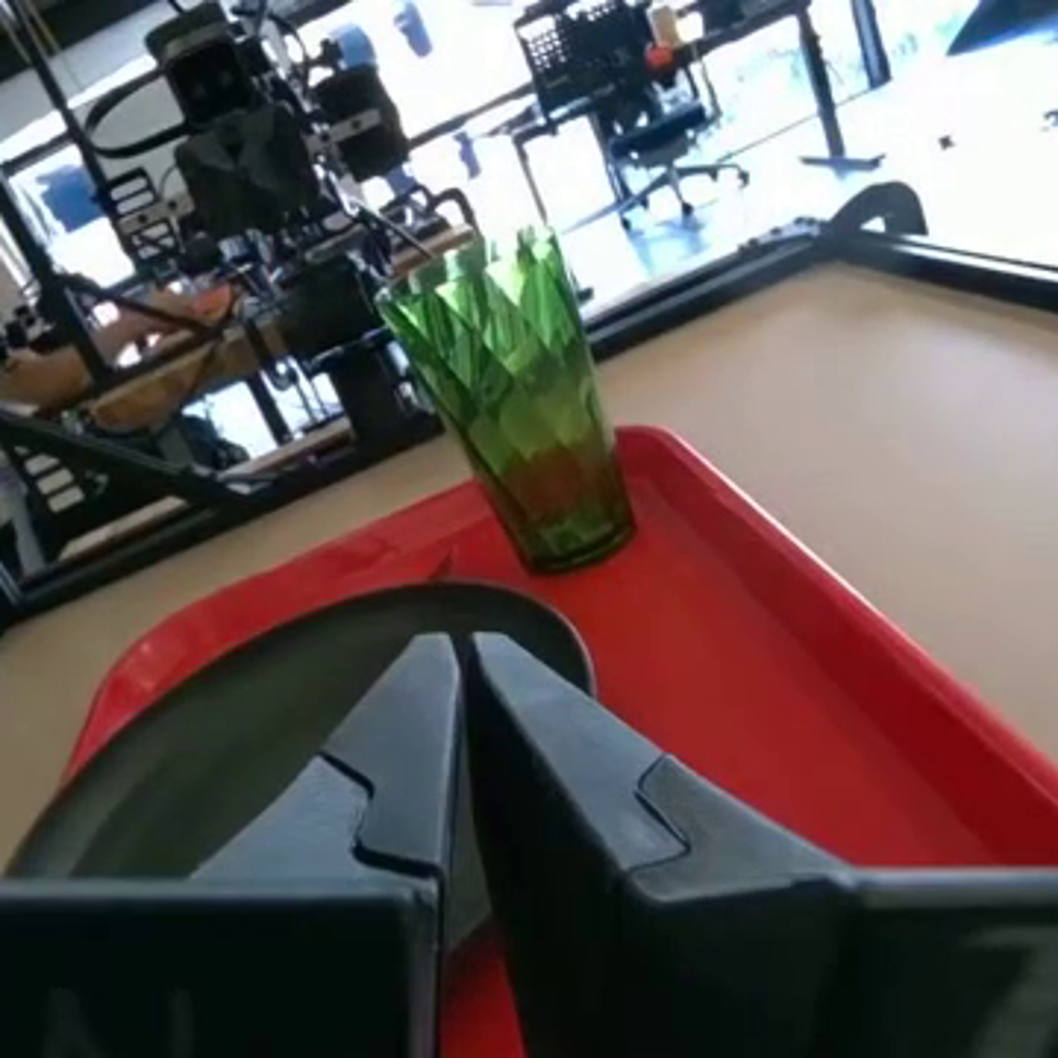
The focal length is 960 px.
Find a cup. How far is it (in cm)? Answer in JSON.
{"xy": [480, 310], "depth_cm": 43.8}
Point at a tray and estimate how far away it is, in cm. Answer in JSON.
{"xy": [759, 671], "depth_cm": 36.2}
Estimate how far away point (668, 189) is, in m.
4.942
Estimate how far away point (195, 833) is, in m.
0.412
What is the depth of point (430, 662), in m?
0.097
